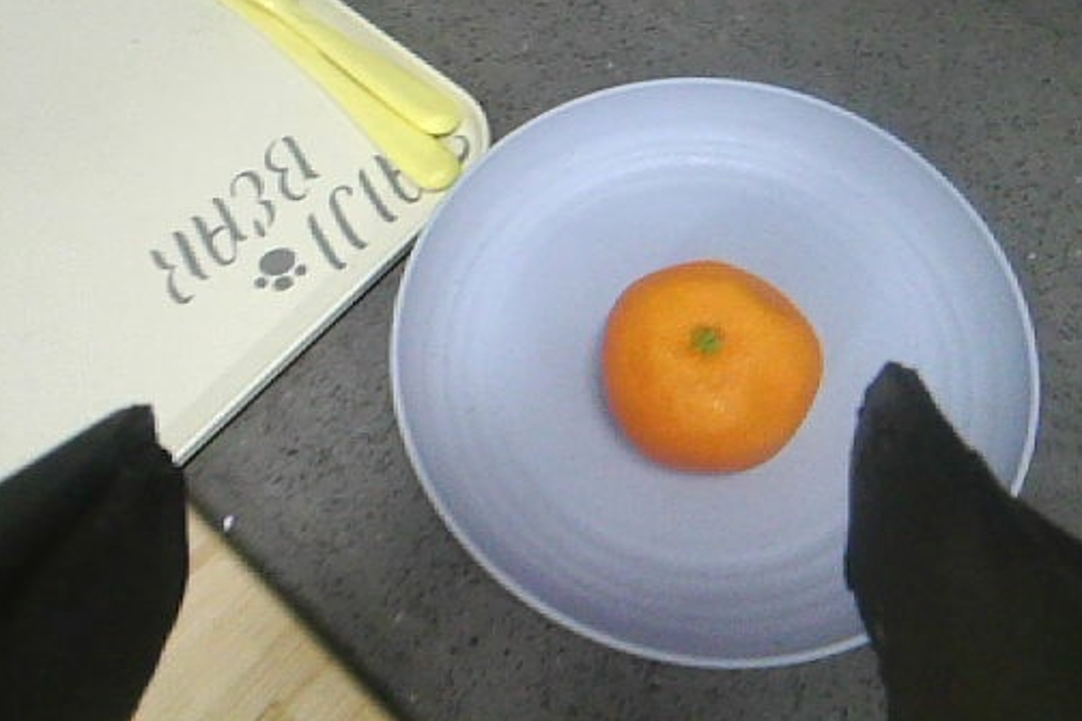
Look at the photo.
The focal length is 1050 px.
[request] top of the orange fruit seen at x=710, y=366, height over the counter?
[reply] ~6.2 cm.
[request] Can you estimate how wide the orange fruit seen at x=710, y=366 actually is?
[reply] ~7.1 cm.
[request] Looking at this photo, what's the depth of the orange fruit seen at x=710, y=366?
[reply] ~33.4 cm.
